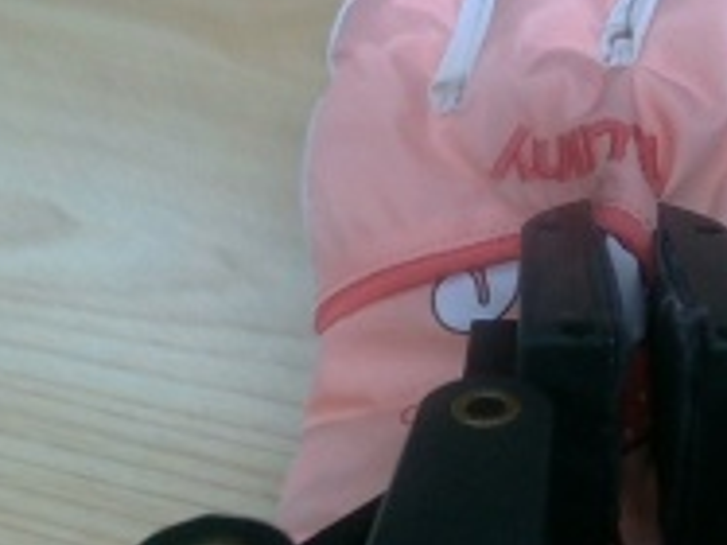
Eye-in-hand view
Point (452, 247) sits 5.3 in from the camera.
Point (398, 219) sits 5.6 in from the camera.
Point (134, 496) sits 6.0 in from the camera.
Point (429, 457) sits 2.6 in from the camera.
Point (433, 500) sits 2.5 in from the camera.
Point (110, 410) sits 6.3 in from the camera.
